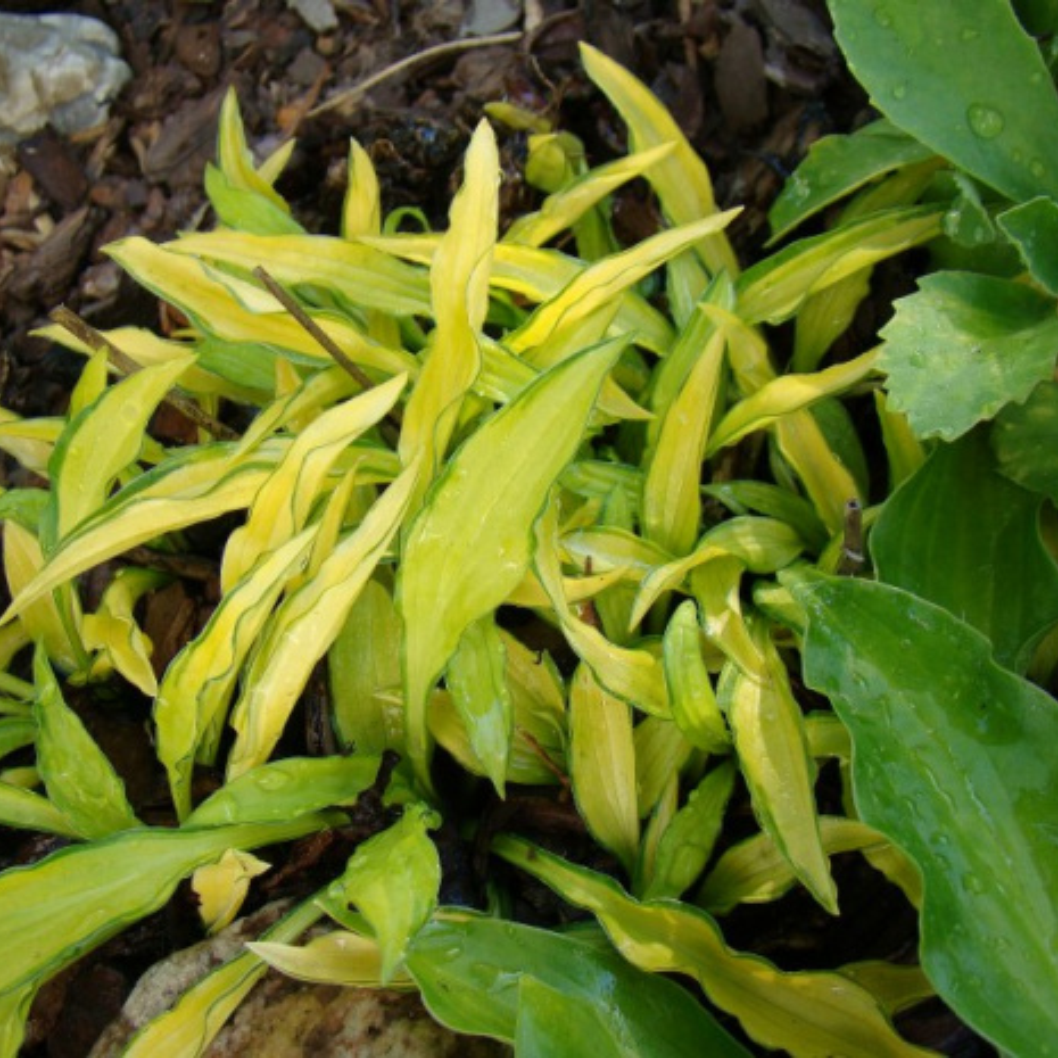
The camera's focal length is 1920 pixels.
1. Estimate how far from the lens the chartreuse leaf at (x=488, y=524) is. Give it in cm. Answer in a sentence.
Seen from the camera, the chartreuse leaf at (x=488, y=524) lies at a depth of 52.9 cm.
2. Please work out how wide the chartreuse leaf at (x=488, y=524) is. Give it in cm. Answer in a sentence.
Edge to edge, the chartreuse leaf at (x=488, y=524) spans 3.1 cm.
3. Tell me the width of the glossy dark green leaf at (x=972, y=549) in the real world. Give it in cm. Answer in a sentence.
The true width of the glossy dark green leaf at (x=972, y=549) is 4.4 cm.
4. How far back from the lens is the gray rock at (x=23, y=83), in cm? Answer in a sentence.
The range from the camera to the gray rock at (x=23, y=83) is 78.4 cm.
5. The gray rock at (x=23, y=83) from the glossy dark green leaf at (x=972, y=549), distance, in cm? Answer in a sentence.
As the crow flies, the gray rock at (x=23, y=83) to the glossy dark green leaf at (x=972, y=549) is 44.8 cm.
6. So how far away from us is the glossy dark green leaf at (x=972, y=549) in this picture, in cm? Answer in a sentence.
Seen from the camera, the glossy dark green leaf at (x=972, y=549) lies at a depth of 54.2 cm.
